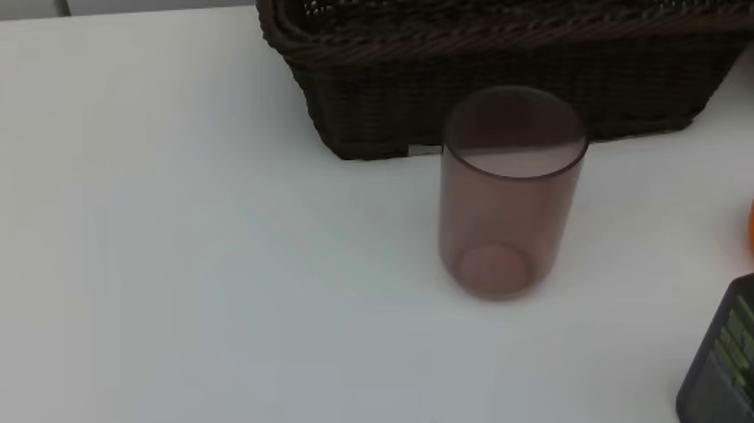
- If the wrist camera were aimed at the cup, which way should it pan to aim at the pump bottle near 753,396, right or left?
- Right
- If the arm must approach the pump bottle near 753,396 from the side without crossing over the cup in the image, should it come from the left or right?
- Right
